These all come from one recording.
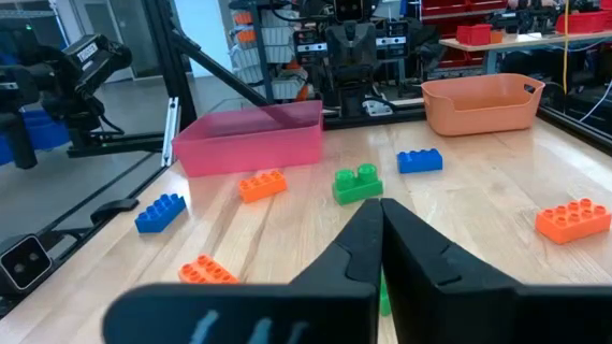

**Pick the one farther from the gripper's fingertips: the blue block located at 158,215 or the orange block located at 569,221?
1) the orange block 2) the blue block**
2)

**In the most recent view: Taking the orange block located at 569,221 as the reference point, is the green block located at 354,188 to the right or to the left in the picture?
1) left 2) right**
1)

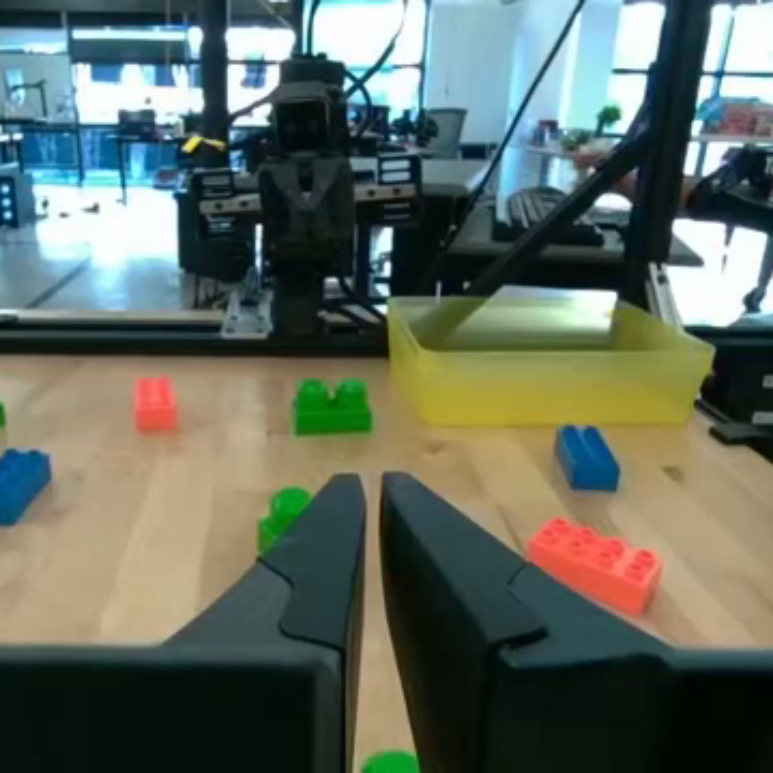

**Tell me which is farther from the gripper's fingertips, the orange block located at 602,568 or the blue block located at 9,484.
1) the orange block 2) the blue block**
2)

